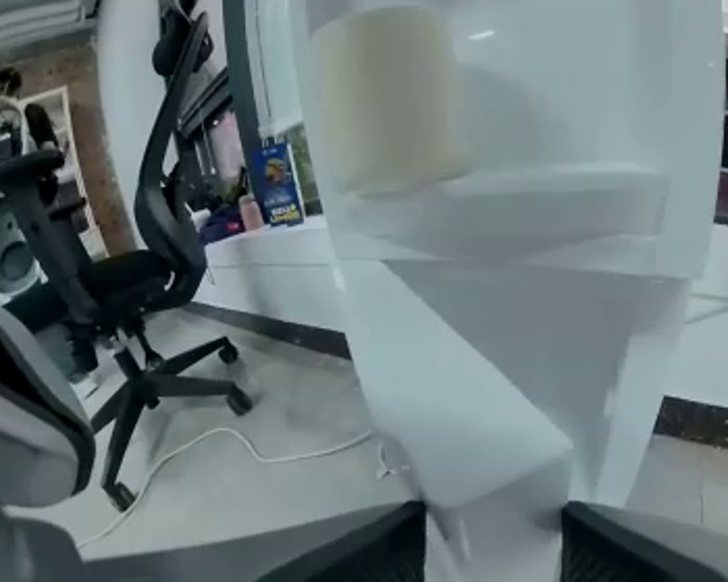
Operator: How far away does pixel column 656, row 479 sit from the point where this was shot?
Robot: approx. 286 mm
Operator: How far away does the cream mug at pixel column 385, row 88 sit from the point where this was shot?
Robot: approx. 150 mm
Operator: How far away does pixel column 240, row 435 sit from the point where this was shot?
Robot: approx. 772 mm
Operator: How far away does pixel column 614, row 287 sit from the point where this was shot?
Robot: approx. 166 mm
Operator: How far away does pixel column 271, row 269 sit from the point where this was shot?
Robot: approx. 1057 mm
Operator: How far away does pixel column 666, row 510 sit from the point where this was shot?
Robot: approx. 236 mm
